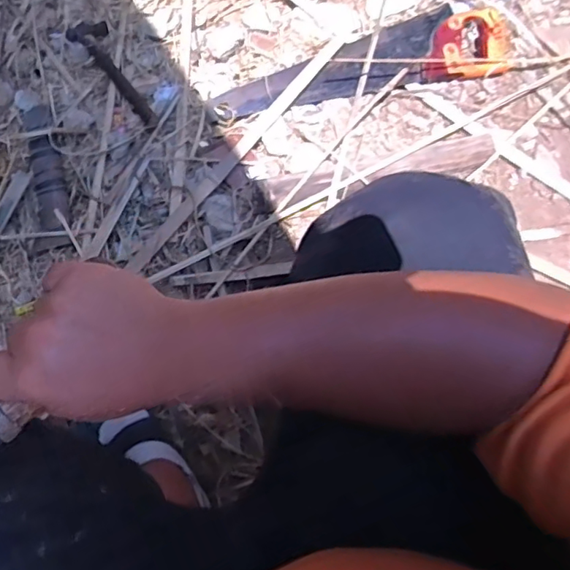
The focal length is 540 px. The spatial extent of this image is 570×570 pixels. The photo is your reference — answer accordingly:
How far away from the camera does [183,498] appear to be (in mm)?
690

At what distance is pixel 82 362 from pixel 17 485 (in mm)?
150

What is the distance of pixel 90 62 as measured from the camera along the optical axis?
81.0 centimetres

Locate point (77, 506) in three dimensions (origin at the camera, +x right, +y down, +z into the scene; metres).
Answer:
(-0.159, 0.165, 0.421)

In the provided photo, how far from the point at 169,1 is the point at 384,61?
0.376 meters

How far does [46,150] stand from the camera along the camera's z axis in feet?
2.516

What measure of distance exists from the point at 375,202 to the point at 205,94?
0.507 meters

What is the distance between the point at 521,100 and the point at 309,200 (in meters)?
0.421

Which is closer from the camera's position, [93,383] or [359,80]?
[93,383]

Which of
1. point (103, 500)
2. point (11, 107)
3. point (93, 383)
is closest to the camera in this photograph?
point (93, 383)

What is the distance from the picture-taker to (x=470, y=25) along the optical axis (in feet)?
2.923

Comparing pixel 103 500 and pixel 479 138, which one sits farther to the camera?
pixel 479 138

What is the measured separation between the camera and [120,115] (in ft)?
2.667

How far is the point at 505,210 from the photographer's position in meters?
0.443

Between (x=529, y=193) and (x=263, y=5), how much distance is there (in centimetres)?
52.1

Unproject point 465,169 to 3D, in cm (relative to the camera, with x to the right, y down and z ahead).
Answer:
(27.9, -18.8, 89.6)

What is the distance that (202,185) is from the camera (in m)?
0.788

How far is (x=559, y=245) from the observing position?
2.914 feet

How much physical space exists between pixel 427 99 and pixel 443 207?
1.729 feet

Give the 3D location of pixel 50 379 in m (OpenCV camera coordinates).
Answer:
(-0.138, 0.055, 0.311)

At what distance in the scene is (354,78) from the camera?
33.20 inches

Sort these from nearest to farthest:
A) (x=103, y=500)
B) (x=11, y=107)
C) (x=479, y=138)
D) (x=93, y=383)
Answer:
1. (x=93, y=383)
2. (x=103, y=500)
3. (x=11, y=107)
4. (x=479, y=138)

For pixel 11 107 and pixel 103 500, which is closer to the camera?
pixel 103 500
